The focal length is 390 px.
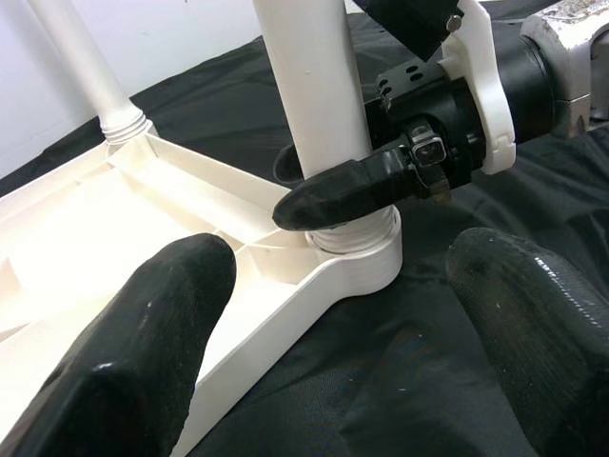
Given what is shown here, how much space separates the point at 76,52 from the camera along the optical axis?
0.384m

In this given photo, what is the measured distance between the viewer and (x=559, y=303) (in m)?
0.064

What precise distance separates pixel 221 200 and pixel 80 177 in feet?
0.580

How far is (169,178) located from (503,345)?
1.126ft

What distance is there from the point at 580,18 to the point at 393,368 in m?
0.172

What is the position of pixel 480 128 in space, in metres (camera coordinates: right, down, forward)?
(0.073, -0.042, 0.165)

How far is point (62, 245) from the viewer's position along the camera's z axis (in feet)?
1.100

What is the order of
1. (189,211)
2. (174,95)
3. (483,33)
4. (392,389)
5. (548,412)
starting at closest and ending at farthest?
1. (548,412)
2. (483,33)
3. (392,389)
4. (189,211)
5. (174,95)

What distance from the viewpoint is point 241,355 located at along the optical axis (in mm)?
180

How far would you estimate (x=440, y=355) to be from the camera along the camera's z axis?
0.193 metres

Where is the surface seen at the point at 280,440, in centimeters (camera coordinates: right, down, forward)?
(-1.3, 9.7, 17.8)

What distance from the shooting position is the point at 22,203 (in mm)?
365

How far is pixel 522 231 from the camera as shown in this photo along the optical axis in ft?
0.770

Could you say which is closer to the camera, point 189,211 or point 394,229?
point 394,229

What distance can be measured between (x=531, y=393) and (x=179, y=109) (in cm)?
52.7

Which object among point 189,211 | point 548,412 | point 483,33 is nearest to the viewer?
point 548,412

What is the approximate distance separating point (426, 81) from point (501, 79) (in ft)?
0.100

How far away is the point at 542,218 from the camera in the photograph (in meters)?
0.238

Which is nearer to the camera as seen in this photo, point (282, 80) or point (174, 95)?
point (282, 80)

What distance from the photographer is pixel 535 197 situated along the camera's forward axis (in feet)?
0.818

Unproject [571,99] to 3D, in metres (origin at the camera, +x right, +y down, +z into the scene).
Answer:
(0.110, -0.054, 0.163)

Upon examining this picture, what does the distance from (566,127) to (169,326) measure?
185mm
